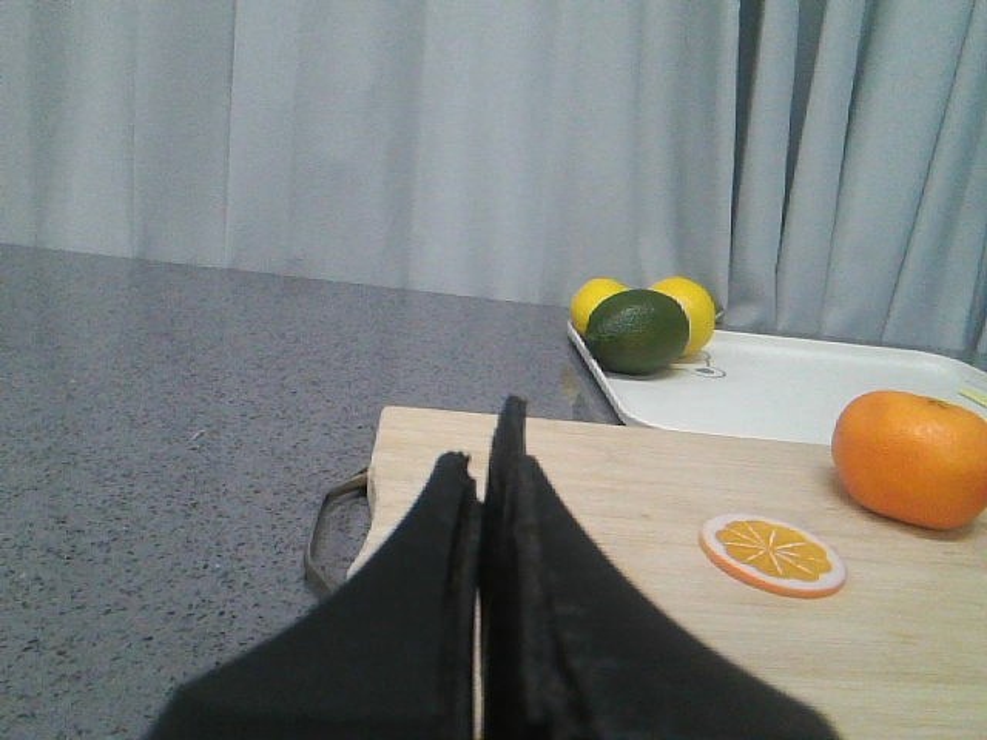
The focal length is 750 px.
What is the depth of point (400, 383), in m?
0.514
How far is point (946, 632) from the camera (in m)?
0.283
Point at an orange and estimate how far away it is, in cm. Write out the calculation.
Position in the image: (910, 454)
Endpoints: (899, 518), (926, 397)
Span in the image = √((926 - 899)² + (518 - 397)²) = 124 px
Actual span ≈ 6.0 cm
Depth = focal length × actual span / span in the image = 750 × 6.0 / 124 = 36.3 cm
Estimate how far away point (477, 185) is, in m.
0.760
